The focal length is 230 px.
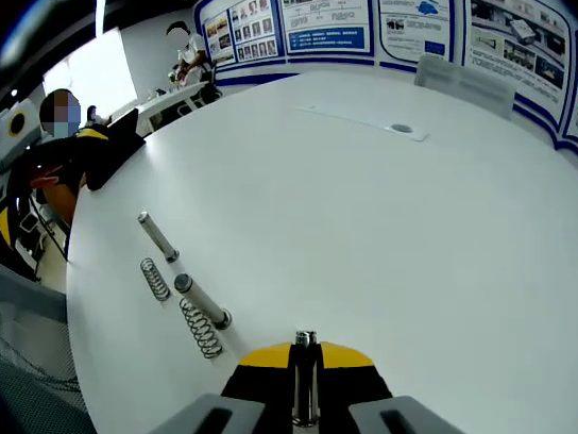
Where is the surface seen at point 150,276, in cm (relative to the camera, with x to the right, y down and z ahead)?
(-13.9, 5.4, 18.7)

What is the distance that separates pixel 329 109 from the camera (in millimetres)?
455

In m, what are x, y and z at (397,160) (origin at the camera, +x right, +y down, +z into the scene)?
(0.145, -0.080, 0.272)

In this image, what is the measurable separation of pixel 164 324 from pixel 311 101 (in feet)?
1.818

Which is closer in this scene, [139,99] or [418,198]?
[418,198]

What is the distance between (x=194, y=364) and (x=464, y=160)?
0.421 metres

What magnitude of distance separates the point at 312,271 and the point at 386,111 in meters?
0.431

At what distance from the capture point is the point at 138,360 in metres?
0.129

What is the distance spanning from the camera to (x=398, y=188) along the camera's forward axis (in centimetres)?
22.8

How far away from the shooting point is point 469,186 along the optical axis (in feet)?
0.715

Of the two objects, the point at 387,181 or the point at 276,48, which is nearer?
the point at 387,181

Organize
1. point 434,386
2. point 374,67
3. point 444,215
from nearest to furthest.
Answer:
1. point 434,386
2. point 444,215
3. point 374,67

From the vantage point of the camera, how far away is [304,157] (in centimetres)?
30.1

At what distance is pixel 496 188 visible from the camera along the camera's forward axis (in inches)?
8.28

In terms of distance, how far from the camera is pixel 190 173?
0.328m

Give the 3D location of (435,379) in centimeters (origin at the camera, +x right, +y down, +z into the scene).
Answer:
(9.2, 10.2, 9.2)

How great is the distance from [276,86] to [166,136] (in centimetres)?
44.8

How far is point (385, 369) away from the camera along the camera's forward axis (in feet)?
0.351

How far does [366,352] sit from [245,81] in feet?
13.030

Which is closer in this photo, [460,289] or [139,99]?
[460,289]

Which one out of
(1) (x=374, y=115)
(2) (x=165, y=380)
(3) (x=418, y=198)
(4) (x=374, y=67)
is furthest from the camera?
(4) (x=374, y=67)

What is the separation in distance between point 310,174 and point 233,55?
3940mm

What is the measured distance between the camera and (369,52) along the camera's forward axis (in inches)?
64.78
